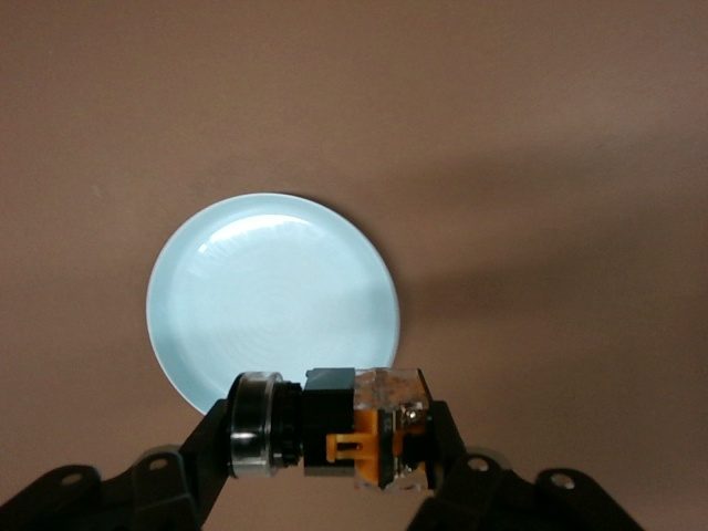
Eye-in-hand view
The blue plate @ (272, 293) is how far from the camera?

12.7 inches.

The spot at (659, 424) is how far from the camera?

13.1 inches.

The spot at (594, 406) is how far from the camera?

13.1 inches.

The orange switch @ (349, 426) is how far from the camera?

5.0 inches.

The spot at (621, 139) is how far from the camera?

11.7 inches.

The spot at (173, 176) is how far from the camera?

12.4 inches.

